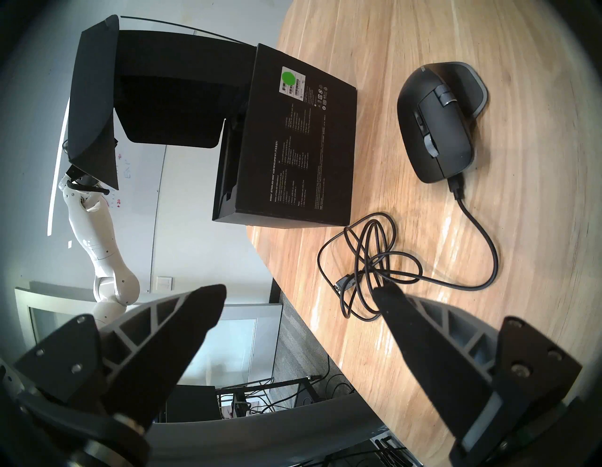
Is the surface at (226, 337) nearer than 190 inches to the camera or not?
yes
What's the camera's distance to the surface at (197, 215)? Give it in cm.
About 196 centimeters from the camera.
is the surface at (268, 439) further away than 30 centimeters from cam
yes
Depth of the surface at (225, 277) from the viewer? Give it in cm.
Roughly 214 centimeters from the viewpoint.
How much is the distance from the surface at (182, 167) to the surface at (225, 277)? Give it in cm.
They're about 106 centimeters apart.
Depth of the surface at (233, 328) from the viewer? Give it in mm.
That's 2178 millimeters.
